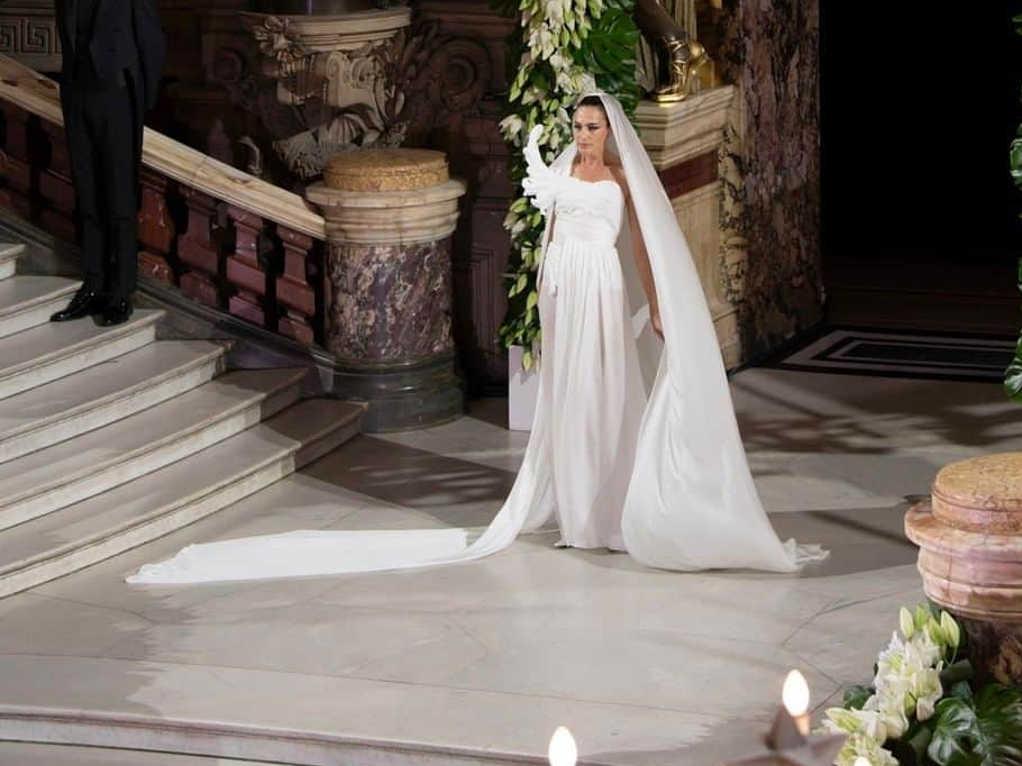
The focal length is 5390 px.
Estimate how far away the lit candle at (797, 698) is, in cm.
699.5
